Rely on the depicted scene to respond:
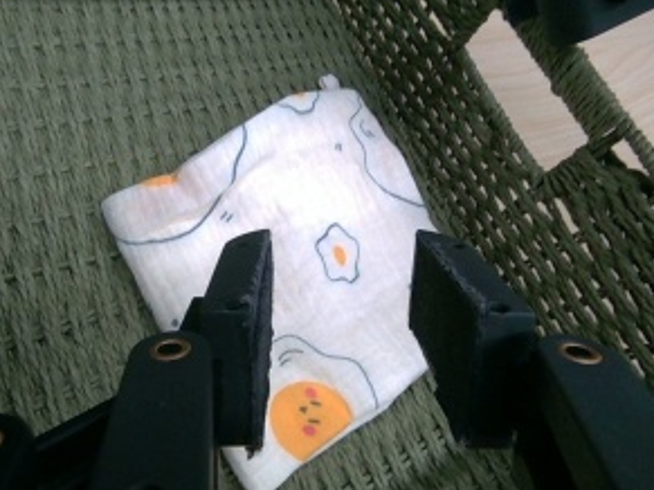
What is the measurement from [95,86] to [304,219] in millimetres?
132

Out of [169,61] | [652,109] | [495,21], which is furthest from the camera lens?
[652,109]

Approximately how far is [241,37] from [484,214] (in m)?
0.182

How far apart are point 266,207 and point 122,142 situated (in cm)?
8.3

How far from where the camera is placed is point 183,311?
0.201 meters

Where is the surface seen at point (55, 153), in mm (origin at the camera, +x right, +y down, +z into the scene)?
(-130, -43, 223)

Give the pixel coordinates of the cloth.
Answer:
(275, 241)

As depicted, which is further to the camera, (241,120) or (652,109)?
(652,109)

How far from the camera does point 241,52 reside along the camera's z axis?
0.294 metres

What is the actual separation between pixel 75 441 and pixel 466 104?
0.254 metres

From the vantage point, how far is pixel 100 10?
26.8 cm

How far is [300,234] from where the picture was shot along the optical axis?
0.229m

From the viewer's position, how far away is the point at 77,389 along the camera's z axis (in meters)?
0.186

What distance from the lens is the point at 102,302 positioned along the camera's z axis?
0.203m

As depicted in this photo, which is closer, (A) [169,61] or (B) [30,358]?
(B) [30,358]

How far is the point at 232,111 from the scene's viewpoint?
10.72 inches

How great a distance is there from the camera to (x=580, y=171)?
219mm

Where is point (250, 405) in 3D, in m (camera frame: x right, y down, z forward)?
(-0.012, 0.025, 0.077)
